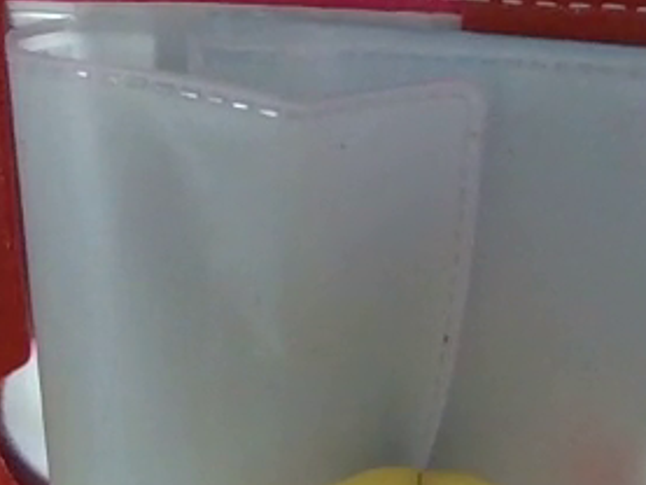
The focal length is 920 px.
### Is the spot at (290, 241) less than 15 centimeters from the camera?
Yes

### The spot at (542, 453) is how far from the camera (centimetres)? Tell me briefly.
Relative to the camera, the spot at (542, 453) sits at a depth of 9.5 centimeters.

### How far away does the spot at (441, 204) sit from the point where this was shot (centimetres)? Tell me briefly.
The z-distance from the camera to the spot at (441, 204) is 8.8 centimeters.

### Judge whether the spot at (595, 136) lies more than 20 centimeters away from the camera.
No

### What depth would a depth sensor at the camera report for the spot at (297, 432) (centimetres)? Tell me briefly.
Seen from the camera, the spot at (297, 432) lies at a depth of 9.5 centimeters.

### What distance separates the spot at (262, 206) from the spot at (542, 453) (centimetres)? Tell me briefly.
Between the spot at (262, 206) and the spot at (542, 453), the distance is 3.9 centimeters.

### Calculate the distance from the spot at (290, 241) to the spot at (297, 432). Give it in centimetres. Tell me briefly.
The straight-line distance between the spot at (290, 241) and the spot at (297, 432) is 2.1 centimeters.

